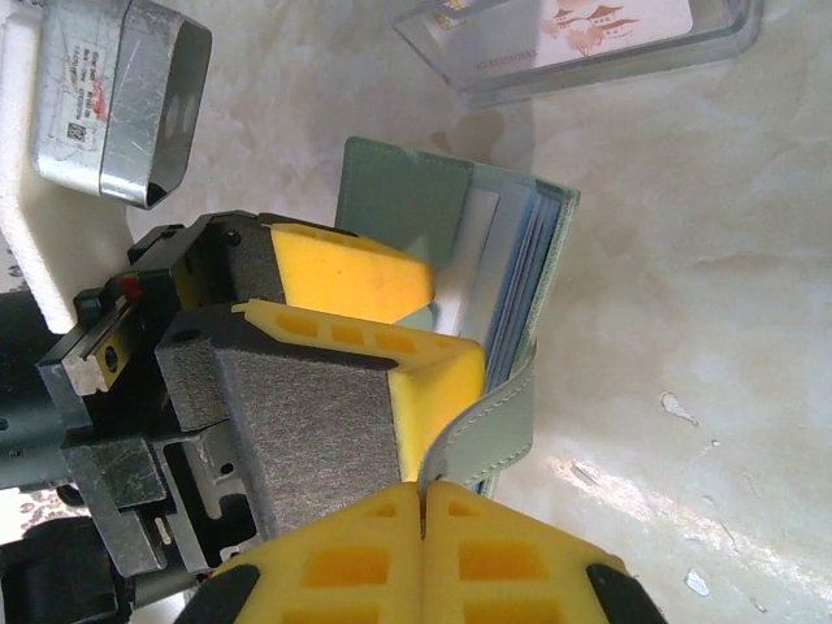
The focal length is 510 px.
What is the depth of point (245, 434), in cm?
10.8
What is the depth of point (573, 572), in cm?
6.2
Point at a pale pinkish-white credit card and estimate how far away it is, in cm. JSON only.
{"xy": [518, 35], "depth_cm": 16.8}
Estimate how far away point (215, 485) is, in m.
0.117
